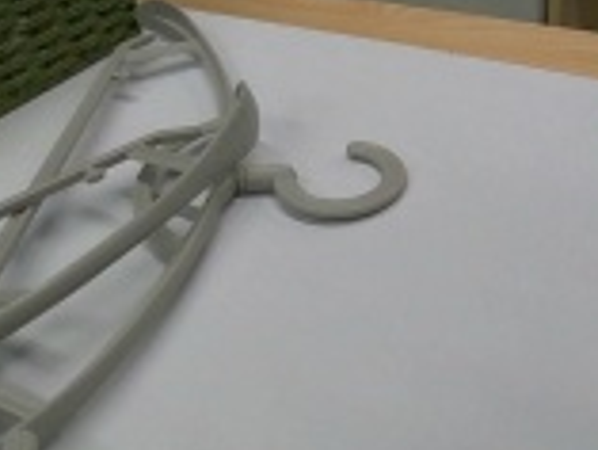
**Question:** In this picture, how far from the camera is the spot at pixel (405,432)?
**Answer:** ~0.282 m

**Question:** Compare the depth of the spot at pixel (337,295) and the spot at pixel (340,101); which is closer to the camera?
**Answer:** The spot at pixel (337,295)

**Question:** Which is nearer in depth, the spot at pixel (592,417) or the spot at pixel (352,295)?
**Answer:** The spot at pixel (592,417)

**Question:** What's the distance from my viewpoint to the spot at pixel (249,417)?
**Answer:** ~0.297 m

